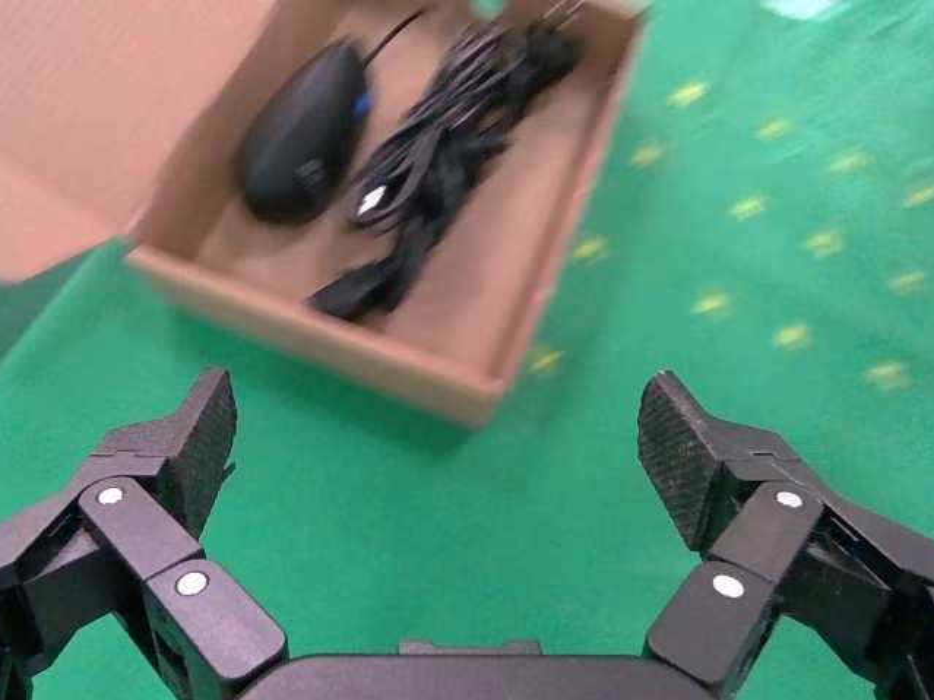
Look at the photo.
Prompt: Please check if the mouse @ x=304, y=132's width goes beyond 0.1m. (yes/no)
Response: no

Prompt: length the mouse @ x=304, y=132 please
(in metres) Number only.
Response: 0.098

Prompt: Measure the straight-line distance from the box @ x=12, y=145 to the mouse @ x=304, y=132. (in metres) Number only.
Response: 0.124

